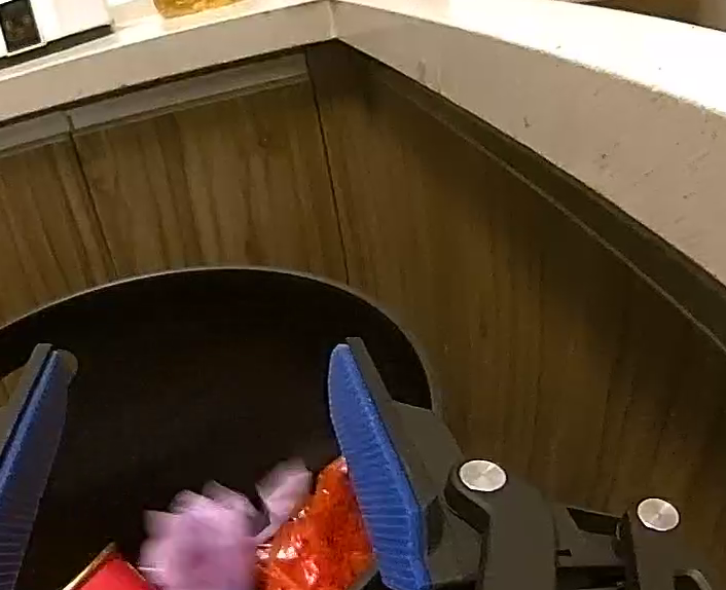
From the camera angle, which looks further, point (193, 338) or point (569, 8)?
point (569, 8)

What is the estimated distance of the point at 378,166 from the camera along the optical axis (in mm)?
743

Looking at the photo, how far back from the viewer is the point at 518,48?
0.817 ft

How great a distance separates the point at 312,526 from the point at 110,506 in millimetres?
119

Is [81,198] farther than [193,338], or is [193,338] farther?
[81,198]

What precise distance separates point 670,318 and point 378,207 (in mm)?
555

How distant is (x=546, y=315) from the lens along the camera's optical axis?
36.5cm

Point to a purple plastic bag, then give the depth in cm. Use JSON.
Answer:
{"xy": [207, 543], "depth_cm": 30.8}

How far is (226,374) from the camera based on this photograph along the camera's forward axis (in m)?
0.313

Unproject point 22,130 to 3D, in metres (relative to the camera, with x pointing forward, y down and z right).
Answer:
(0.640, -0.192, -0.399)

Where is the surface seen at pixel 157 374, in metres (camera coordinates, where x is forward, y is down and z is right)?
(0.312, 0.043, -0.105)

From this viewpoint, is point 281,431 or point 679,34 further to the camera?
point 281,431

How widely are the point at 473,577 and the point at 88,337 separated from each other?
0.876 ft

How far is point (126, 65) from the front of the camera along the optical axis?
62.4cm

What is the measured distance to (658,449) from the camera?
10.15 inches

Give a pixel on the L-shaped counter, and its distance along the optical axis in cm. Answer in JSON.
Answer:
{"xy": [567, 106], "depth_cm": 22.5}

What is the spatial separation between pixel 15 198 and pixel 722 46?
29.26 inches

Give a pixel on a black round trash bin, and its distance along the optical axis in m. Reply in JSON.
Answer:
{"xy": [207, 311], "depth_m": 0.299}

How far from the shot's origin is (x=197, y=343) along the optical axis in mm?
306

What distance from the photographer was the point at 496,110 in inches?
11.57

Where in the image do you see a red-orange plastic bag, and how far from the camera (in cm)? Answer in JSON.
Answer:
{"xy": [315, 548], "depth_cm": 27.2}
